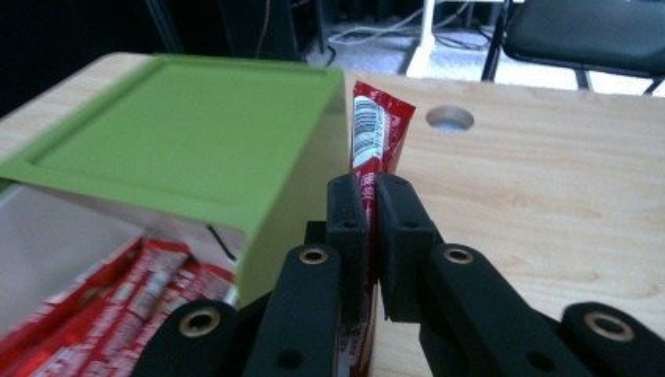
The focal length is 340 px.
### Compare the depth of pixel (598,195) and the red sachet near (374,132); which is closer to the camera?
the red sachet near (374,132)

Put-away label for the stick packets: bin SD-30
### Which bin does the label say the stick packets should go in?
The label says they should go in bin SD-30.

### Between pixel (236,63) and pixel (234,109), how far is it (cm)?
5.5 centimetres

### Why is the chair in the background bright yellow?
It isn't yellow; it's black.

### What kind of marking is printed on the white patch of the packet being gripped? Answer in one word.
Barcode

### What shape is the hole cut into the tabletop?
Round

